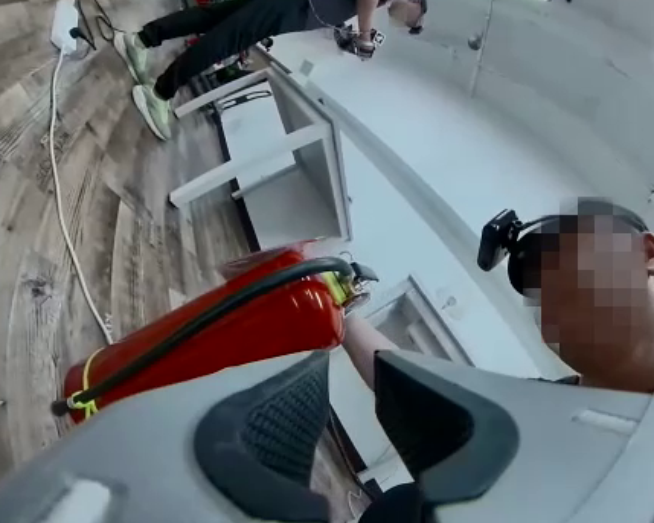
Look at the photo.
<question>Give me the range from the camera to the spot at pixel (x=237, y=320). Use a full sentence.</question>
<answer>The spot at pixel (x=237, y=320) appears at a camera distance of 0.22 m.</answer>
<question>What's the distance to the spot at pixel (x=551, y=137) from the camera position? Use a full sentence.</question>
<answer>The distance from the camera to the spot at pixel (x=551, y=137) is 1.48 m.</answer>
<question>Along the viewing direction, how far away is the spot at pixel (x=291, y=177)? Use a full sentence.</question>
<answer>In camera coordinates, the spot at pixel (x=291, y=177) has a depth of 2.01 m.</answer>
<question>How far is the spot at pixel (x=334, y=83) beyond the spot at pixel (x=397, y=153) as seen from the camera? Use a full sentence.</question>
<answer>The depth of the spot at pixel (x=334, y=83) exceeds that of the spot at pixel (x=397, y=153) by 0.72 m.</answer>
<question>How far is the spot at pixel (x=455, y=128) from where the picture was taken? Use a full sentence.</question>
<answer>The spot at pixel (x=455, y=128) appears at a camera distance of 1.84 m.</answer>
